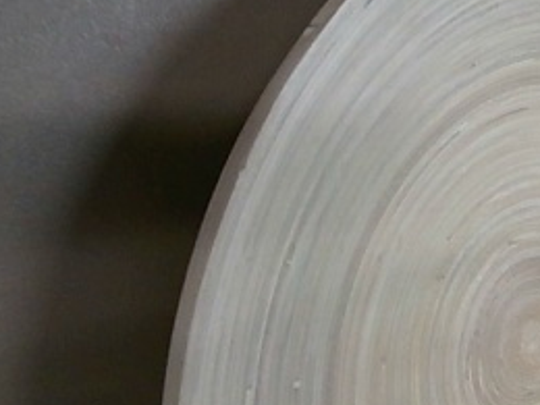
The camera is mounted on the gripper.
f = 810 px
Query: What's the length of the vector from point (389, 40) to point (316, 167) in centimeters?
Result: The distance is about 3.6 cm.
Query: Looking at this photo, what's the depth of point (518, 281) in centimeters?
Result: Around 25.1 cm.
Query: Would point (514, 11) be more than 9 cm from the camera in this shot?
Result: Yes
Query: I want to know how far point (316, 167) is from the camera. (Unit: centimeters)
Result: Approximately 18.9 cm.
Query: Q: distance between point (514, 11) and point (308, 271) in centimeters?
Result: Approximately 9.6 cm.
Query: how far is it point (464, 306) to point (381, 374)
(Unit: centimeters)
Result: I get 3.8 cm.
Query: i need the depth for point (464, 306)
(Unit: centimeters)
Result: Around 23.9 cm.
